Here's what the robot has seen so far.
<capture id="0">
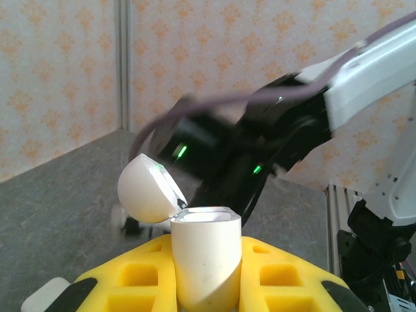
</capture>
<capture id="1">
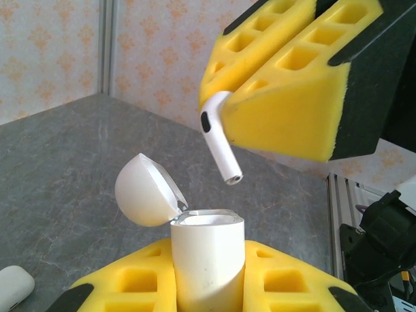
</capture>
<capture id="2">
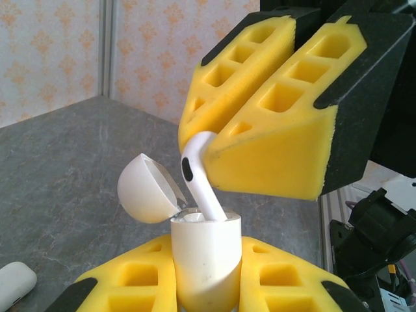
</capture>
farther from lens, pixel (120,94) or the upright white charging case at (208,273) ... pixel (120,94)
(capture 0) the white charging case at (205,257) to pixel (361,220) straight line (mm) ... 457
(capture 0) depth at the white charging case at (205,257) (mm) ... 66
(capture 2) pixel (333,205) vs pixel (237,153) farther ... pixel (333,205)
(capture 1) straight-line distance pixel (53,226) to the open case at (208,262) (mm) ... 398
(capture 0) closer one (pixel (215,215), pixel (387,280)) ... pixel (215,215)
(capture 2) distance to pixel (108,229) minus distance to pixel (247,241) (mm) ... 318
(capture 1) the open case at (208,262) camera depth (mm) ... 66
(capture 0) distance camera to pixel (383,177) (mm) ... 391
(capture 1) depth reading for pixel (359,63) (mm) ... 75
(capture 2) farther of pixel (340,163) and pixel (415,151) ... pixel (415,151)
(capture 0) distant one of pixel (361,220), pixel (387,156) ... pixel (387,156)
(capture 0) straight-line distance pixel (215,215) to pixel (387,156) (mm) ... 763
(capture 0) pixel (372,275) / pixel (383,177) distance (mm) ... 184
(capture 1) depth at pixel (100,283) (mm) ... 62
